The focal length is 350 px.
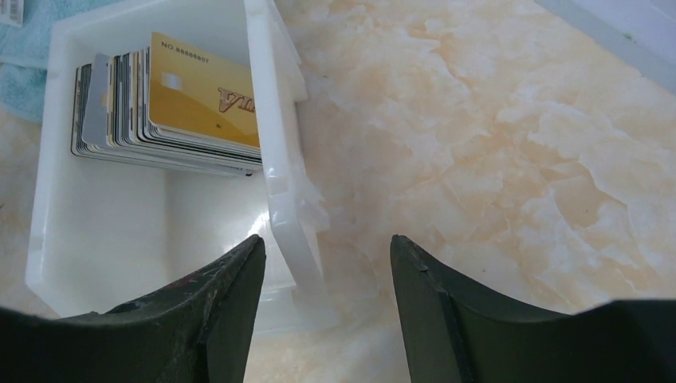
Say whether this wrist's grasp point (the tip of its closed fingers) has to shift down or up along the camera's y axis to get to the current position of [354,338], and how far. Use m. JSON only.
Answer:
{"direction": "down", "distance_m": 0.058}

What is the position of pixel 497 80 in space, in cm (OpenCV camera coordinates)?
(9.9, -7.0, 21.2)

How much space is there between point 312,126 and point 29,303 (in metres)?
0.227

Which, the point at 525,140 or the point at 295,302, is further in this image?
the point at 525,140

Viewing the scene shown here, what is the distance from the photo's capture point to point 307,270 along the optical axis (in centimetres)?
14.5

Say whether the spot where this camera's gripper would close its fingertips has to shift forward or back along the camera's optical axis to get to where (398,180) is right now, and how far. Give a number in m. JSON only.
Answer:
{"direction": "forward", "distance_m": 0.057}

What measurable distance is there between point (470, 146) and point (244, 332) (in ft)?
0.526

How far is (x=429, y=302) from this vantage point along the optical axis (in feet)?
0.301

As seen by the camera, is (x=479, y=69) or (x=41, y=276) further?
(x=479, y=69)

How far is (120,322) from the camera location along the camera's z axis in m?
0.055

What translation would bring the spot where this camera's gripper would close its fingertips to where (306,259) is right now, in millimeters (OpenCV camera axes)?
(-9, 6, -8)

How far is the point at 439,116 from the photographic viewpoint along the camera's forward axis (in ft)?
0.698

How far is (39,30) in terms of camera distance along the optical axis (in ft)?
0.851

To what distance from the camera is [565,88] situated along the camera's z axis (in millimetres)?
203

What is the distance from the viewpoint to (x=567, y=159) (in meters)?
0.191

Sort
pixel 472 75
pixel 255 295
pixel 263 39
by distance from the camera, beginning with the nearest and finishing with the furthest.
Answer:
pixel 255 295, pixel 263 39, pixel 472 75

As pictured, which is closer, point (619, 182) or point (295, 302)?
point (295, 302)

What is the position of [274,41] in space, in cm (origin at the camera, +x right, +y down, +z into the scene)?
(-3.0, -7.1, 16.0)

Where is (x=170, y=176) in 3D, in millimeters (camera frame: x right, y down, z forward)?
(-117, -12, 238)

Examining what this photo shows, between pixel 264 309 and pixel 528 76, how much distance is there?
0.668ft

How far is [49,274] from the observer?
0.145 meters

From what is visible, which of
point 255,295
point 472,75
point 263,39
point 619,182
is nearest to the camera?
point 255,295

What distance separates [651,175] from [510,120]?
7.6 centimetres

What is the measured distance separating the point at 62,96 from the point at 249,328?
153 millimetres

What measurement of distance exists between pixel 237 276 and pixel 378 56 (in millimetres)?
184

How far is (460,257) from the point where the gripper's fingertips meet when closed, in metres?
0.082

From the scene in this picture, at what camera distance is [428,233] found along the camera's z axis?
0.639 feet
